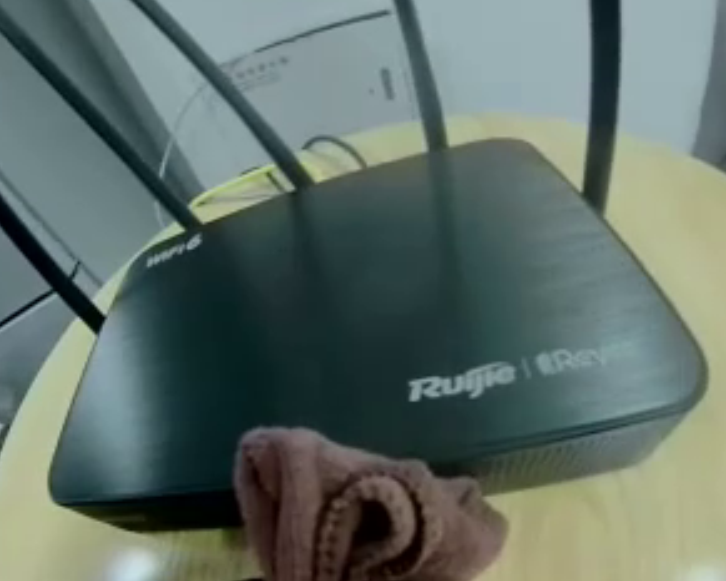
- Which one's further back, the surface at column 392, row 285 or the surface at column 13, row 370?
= surface at column 13, row 370
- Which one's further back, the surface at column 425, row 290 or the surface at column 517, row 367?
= surface at column 425, row 290
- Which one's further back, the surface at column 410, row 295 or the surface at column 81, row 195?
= surface at column 81, row 195
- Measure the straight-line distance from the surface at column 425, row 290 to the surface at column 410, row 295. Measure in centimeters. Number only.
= 0.6
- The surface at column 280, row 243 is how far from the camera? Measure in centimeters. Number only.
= 17.7
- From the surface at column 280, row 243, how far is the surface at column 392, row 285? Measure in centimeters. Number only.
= 6.5
